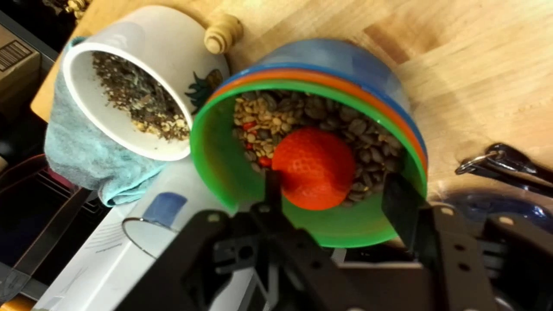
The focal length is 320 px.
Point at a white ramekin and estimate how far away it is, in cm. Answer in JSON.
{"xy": [173, 52], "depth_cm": 16.7}
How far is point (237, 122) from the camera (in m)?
0.18
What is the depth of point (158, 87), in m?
0.18
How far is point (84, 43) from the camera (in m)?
0.16
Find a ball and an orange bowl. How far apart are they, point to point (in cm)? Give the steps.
Ball: at (315, 168), depth ≈ 15.4 cm
Orange bowl: at (298, 74), depth ≈ 11.5 cm
Gap in the image plane ≈ 3.7 cm
Depth gap = 15.4 − 11.5 = 3.9 cm
Distance = √(gap in the image plane² + depth gap²) = √(3.7² + 3.9²) = 5.4 cm
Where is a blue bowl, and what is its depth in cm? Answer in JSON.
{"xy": [345, 56], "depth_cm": 13.9}
